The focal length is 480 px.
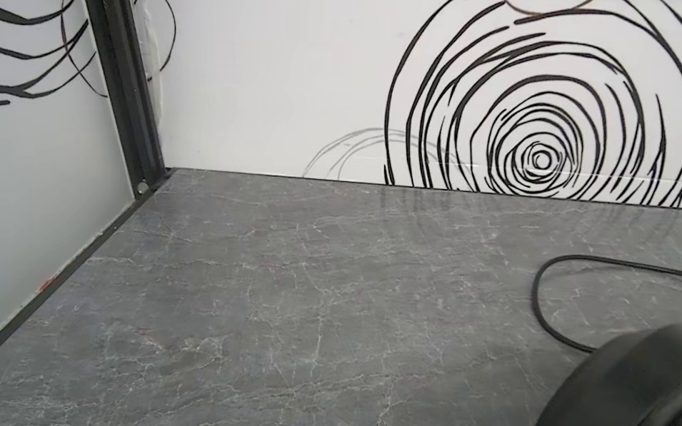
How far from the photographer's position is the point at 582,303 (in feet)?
1.101

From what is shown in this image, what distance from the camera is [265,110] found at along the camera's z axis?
53.1 cm

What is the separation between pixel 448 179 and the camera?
1.719ft

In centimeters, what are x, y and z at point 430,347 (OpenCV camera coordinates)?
(5.7, 8.0, 30.2)

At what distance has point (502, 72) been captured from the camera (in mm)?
473

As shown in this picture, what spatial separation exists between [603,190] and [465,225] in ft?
0.614

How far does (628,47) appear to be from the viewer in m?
0.445

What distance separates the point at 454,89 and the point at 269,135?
20.6 cm

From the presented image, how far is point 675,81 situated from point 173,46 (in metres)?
0.504

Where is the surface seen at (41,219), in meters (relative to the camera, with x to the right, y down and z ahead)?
(-0.264, 0.006, 0.427)

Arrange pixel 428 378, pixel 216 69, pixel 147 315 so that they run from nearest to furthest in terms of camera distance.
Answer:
pixel 428 378 → pixel 147 315 → pixel 216 69

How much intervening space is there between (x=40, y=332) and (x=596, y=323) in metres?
0.371

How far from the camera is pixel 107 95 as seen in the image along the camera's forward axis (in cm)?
50.3

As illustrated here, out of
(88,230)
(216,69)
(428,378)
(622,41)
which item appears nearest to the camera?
(428,378)

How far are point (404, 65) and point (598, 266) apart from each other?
25.4 centimetres

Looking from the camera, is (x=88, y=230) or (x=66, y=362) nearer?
(x=66, y=362)

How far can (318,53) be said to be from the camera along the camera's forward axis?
0.496 meters

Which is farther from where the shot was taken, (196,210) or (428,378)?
(196,210)

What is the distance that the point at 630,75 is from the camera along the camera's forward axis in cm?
45.3

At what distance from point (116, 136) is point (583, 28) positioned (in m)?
0.481

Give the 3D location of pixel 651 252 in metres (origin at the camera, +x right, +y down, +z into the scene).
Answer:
(0.256, 0.031, 0.388)

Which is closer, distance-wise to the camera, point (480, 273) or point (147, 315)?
point (147, 315)

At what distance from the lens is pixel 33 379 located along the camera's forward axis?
285 millimetres
